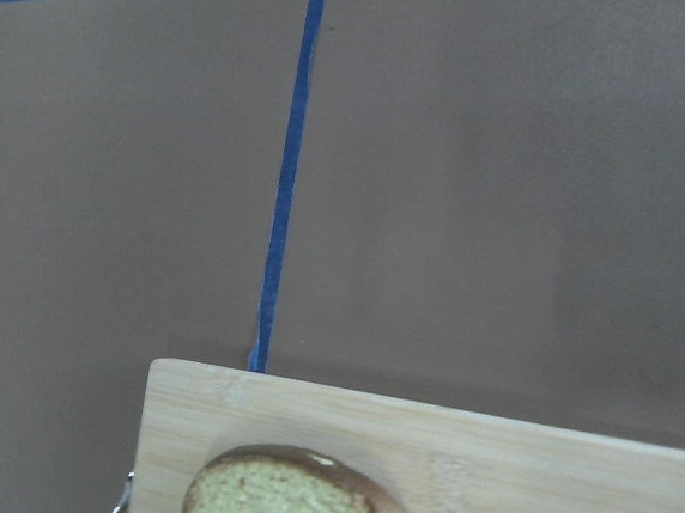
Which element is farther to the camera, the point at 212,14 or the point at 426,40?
the point at 212,14

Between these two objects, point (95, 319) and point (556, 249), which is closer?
point (556, 249)

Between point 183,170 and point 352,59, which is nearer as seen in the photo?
point 352,59

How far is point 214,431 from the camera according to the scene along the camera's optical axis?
288 mm

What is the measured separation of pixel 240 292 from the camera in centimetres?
30.9

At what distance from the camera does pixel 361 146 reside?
29.3 cm

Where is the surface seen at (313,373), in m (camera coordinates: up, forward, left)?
(-0.061, 0.286, 0.015)

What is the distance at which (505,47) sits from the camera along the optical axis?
0.271m

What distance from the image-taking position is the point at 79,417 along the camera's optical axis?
0.338 metres

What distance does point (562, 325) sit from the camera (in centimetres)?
24.5

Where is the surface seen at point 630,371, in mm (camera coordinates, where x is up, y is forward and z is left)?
(-49, 233, -123)

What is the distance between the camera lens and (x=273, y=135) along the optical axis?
0.314 metres

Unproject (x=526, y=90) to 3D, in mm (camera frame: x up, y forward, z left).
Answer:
(80, 265, -89)

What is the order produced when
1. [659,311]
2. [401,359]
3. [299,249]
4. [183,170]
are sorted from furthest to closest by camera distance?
[183,170] > [299,249] > [401,359] > [659,311]

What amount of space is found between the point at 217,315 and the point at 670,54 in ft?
0.848

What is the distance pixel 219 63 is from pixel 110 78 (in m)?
0.084

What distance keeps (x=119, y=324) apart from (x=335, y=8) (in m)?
0.224

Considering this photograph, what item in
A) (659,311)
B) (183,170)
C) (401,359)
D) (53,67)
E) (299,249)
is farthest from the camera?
(53,67)

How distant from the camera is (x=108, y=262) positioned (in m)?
0.347

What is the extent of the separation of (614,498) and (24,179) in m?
0.395

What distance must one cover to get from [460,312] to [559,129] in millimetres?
98

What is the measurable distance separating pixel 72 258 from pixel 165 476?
153 millimetres

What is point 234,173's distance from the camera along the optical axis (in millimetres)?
321
